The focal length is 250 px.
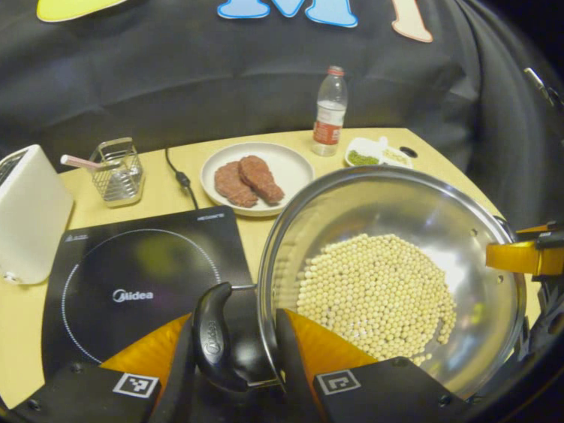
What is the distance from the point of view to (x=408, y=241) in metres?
0.262

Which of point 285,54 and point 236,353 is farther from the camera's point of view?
point 285,54

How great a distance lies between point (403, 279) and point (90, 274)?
1.223 ft

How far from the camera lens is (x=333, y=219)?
0.237 m

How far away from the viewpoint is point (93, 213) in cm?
35.4

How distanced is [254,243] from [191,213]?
0.109 m

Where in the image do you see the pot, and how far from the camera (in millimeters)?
(391, 273), 234 millimeters

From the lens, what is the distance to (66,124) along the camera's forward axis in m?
0.343

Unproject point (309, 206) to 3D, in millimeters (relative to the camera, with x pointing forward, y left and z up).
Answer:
(202, -23, 4)

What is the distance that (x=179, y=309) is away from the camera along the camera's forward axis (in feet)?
0.721

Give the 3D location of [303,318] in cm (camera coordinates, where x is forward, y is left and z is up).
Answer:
(13.6, -1.6, -7.4)

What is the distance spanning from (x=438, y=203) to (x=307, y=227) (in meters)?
0.174

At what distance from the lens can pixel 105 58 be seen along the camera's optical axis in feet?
0.941

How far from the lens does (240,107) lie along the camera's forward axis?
0.515 metres

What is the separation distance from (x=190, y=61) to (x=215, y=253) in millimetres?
440

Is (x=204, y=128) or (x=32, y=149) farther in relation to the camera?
(x=204, y=128)

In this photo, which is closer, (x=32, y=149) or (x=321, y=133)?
(x=32, y=149)

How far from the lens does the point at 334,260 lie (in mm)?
235
